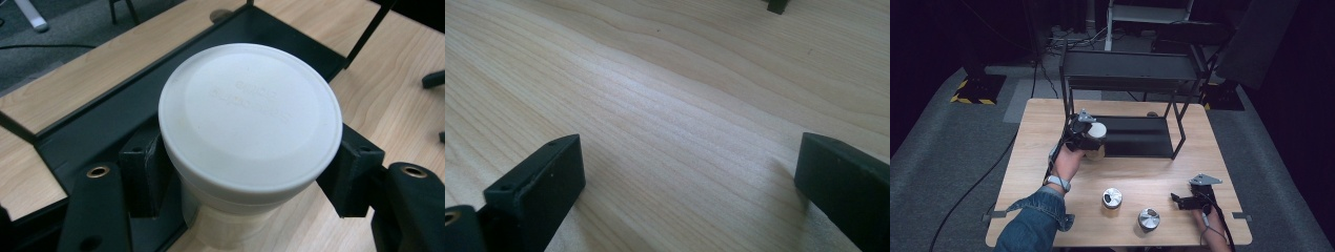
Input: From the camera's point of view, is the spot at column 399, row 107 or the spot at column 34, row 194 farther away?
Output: Looks like the spot at column 399, row 107.
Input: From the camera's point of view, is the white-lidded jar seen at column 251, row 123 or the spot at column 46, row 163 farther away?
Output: Looks like the spot at column 46, row 163.
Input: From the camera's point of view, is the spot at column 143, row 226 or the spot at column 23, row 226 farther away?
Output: Looks like the spot at column 143, row 226.
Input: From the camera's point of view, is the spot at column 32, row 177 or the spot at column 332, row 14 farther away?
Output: Looks like the spot at column 332, row 14.
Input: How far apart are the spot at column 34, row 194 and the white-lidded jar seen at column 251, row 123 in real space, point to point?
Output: Straight line: 12.1 inches.
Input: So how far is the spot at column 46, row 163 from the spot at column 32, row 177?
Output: Around 1.0 inches, point to point.
